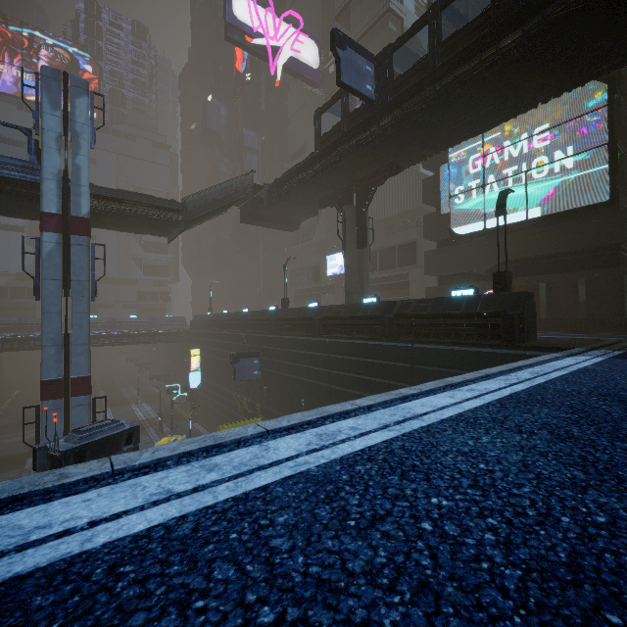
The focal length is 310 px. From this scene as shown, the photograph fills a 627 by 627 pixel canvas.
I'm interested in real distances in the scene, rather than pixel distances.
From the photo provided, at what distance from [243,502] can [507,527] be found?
1428 mm

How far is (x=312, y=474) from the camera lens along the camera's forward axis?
85.4 inches

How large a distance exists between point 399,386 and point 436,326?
334 centimetres

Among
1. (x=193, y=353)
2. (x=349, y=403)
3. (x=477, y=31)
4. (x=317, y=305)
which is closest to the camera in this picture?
(x=349, y=403)

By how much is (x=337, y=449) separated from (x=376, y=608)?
4.68ft

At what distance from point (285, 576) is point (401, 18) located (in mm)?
50245

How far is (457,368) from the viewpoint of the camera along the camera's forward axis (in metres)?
12.9

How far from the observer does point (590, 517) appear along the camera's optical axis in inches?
65.2

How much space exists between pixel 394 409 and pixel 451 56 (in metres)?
15.9

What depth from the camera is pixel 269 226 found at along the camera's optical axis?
31.7m

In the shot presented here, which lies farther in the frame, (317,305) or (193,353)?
(193,353)

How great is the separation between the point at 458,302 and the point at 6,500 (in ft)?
47.2

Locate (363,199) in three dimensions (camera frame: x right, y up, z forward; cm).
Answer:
(352, 796, 2188)

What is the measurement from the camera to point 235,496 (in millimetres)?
1921

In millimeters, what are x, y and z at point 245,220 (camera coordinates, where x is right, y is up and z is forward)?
(-6438, 8753, 29641)

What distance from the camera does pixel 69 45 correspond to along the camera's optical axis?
234 ft

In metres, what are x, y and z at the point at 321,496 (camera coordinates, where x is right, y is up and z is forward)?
(0.05, -1.11, 1.90)

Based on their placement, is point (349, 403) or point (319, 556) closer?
point (319, 556)

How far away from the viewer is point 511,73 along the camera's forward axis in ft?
42.6

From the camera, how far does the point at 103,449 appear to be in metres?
10.7

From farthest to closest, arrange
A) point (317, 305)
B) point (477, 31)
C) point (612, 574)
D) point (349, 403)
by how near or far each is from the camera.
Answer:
point (317, 305)
point (477, 31)
point (349, 403)
point (612, 574)

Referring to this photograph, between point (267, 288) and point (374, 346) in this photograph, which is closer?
point (374, 346)

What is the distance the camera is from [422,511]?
173 cm
